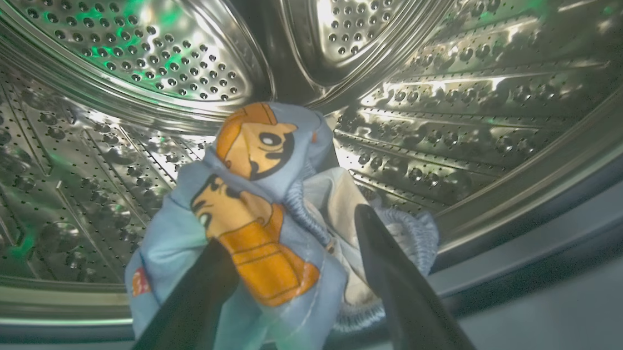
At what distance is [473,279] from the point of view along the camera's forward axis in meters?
0.138

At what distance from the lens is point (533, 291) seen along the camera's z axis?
118 mm

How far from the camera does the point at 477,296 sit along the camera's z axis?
133 millimetres

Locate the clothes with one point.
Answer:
[254, 192]

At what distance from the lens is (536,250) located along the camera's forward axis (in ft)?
0.405

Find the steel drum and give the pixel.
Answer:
(120,54)

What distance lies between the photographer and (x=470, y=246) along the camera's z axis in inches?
5.75

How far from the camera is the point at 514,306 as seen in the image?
0.121m
